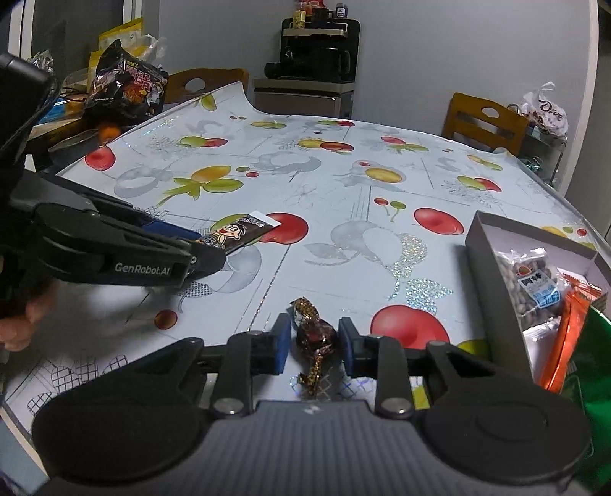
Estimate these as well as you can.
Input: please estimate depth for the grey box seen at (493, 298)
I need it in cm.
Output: 17.2
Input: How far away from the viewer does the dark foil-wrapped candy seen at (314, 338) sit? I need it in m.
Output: 0.136
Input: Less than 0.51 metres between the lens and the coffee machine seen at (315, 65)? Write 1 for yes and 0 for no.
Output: 0
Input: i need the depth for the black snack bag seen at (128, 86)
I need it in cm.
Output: 45.4
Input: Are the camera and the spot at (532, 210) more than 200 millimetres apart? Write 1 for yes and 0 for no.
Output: 1
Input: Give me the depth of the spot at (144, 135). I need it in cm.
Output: 42.6
